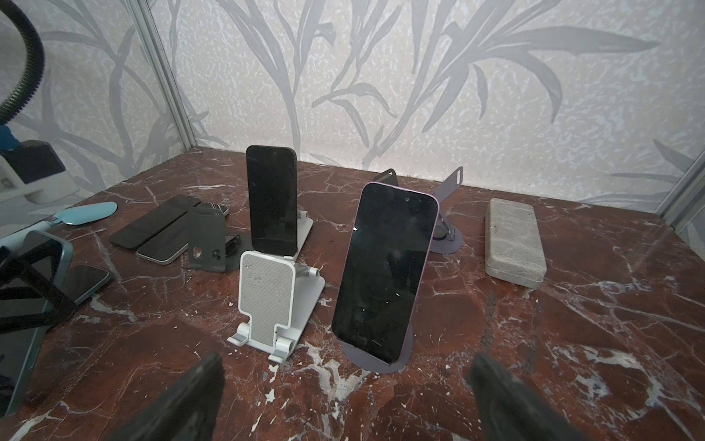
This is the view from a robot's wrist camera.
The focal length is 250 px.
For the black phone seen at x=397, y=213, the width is 2.7 inches.
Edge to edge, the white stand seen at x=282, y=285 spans 3.3 inches.
